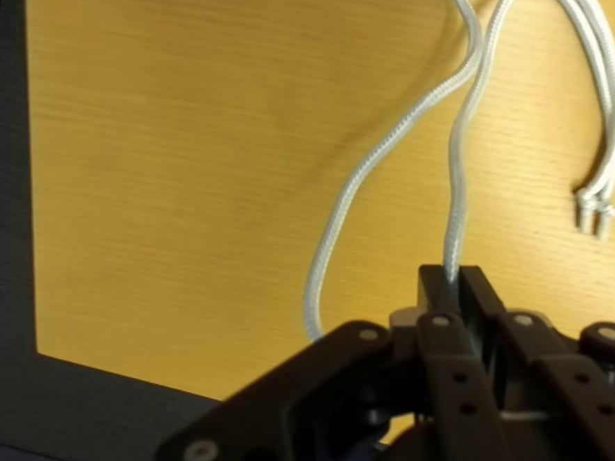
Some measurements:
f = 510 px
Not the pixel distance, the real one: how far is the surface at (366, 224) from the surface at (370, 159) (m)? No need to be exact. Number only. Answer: 0.05
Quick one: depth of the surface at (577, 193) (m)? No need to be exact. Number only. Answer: 0.30
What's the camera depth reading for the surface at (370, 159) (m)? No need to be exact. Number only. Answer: 0.31
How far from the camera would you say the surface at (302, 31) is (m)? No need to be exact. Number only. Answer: 0.29
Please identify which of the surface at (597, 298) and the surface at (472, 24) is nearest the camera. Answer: surface at (472, 24)
